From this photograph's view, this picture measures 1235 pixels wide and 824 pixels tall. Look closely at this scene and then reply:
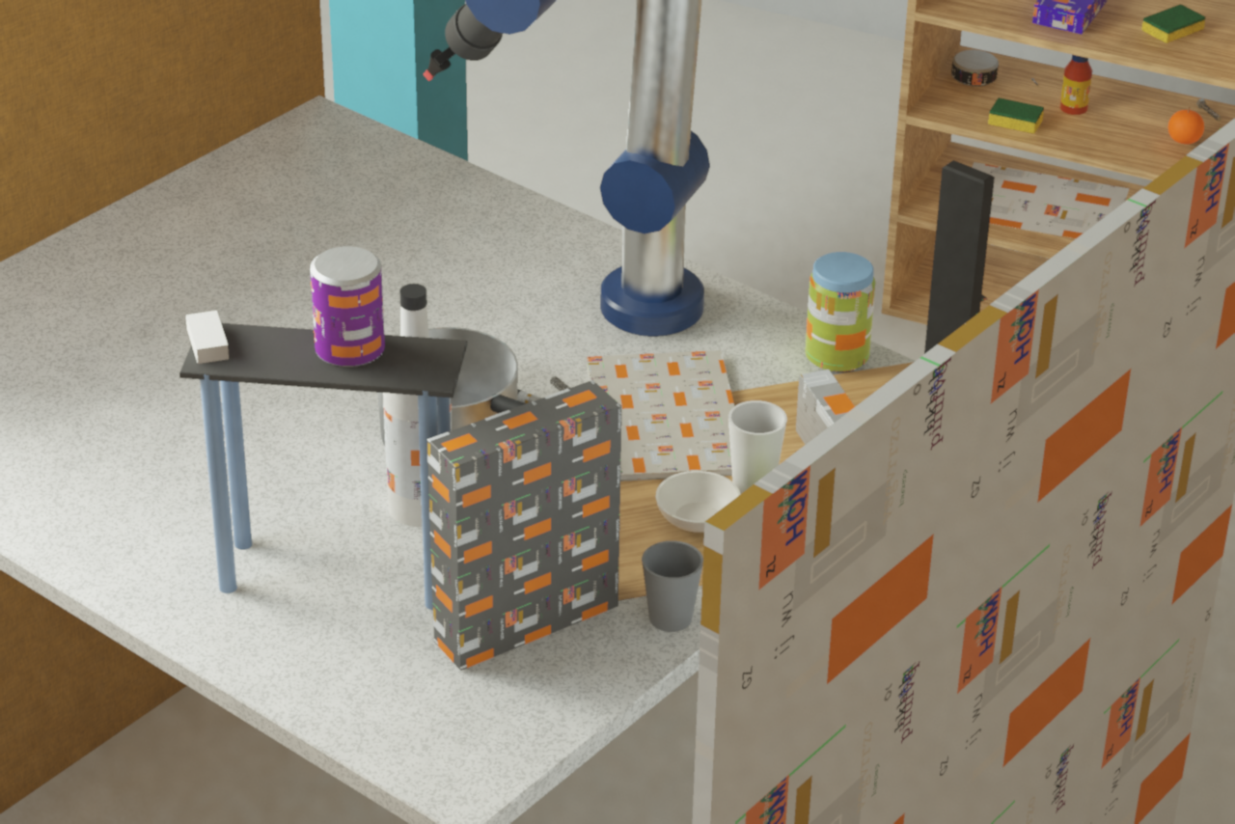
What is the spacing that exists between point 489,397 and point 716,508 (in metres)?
0.349

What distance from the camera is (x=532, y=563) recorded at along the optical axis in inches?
114.69

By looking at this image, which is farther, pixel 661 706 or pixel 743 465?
pixel 661 706

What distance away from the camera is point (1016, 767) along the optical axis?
2.990 metres

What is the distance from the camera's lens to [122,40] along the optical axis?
142.09 inches

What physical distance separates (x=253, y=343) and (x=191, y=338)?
6.6cm

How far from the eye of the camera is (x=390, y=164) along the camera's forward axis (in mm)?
3811

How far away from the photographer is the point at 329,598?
3034 mm

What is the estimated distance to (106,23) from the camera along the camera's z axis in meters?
3.575

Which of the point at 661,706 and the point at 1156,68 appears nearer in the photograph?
the point at 661,706

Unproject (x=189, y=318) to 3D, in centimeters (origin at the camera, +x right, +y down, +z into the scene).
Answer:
(-46.0, -10.0, 291.7)

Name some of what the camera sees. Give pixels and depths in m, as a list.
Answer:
- cup [672, 583]: 2.943 m
- box [525, 523]: 2.875 m

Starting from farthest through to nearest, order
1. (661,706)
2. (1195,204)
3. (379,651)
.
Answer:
(661,706)
(379,651)
(1195,204)

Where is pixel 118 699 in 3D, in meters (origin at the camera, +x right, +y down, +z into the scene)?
(-0.762, 0.438, 4.143)

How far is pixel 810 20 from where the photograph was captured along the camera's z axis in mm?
6132

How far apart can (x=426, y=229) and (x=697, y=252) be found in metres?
1.707

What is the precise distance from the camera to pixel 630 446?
3.257 meters

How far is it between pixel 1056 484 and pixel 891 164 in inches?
114.60
